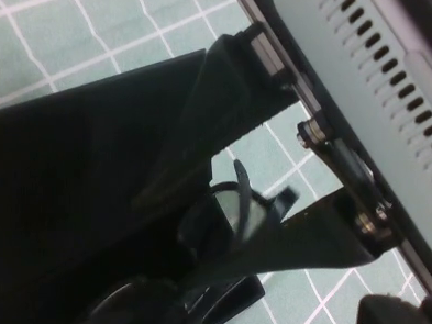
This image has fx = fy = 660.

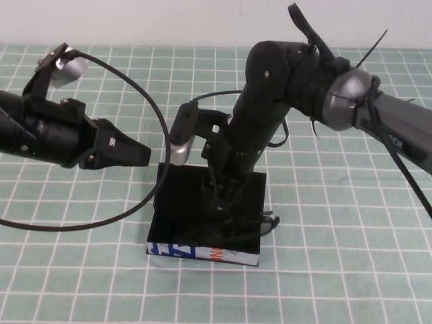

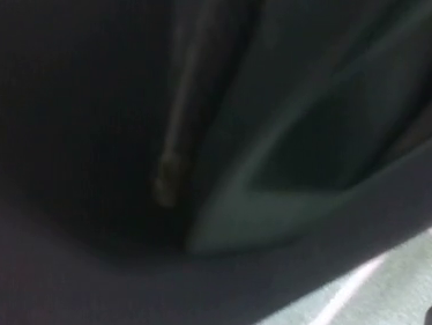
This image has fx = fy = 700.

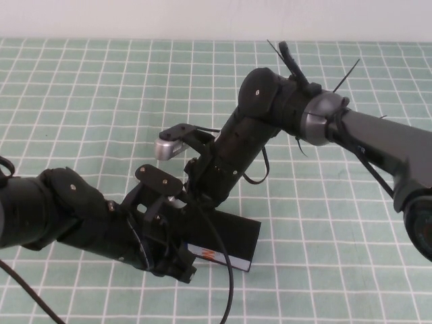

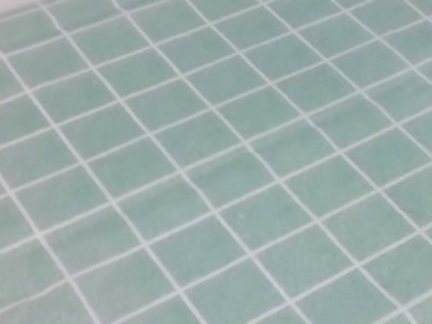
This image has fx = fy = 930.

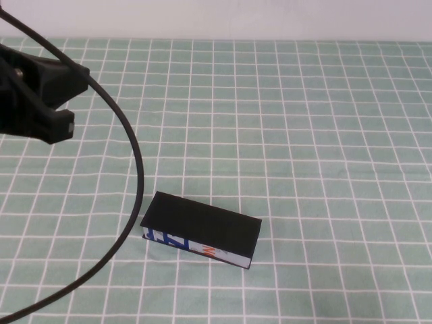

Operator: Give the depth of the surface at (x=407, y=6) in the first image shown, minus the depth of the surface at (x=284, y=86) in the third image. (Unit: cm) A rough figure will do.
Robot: 7 cm
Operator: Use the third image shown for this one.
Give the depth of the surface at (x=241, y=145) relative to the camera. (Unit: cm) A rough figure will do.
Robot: about 8 cm
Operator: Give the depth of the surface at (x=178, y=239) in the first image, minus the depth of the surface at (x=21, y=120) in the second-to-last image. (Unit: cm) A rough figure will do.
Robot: -32 cm
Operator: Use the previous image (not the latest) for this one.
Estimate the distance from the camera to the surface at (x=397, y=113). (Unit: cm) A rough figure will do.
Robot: about 61 cm
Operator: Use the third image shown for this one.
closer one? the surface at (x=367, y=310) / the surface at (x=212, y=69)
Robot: the surface at (x=212, y=69)
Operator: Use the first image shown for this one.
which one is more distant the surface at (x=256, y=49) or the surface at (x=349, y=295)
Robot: the surface at (x=349, y=295)
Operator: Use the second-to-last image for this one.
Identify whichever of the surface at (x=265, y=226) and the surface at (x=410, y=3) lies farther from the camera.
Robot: the surface at (x=410, y=3)
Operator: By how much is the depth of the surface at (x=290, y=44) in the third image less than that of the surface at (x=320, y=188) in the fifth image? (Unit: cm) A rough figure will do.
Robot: 50 cm
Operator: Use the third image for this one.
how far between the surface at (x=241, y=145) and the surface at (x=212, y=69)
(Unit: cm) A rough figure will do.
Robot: about 1 cm
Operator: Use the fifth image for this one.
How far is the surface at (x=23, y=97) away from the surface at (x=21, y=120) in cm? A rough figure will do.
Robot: about 2 cm
